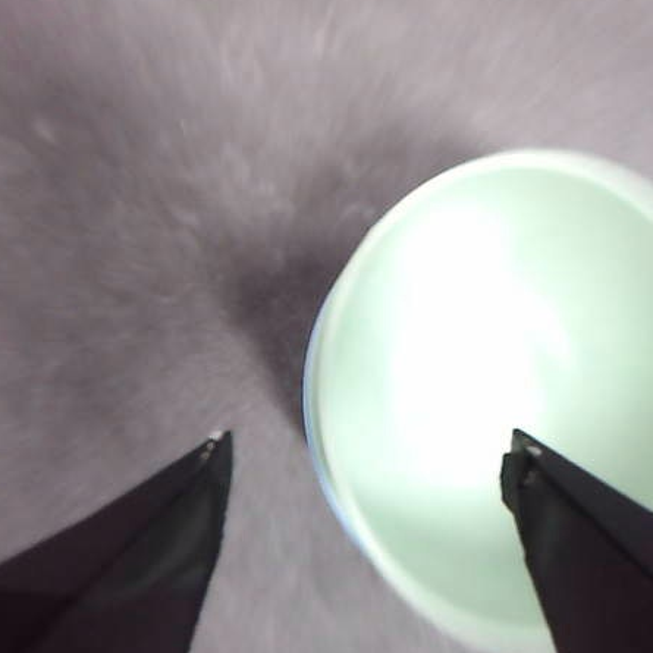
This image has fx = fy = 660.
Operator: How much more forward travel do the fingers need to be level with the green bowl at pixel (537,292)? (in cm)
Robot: 13.7cm along the approach axis.
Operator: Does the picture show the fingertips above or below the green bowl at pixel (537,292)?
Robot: The fingertips appear below the green bowl at pixel (537,292) in the picture.
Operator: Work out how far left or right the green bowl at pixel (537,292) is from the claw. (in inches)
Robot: Maybe 2.6in to the right.
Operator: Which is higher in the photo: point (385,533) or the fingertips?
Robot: In the photo, the fingertips appear higher than point (385,533).
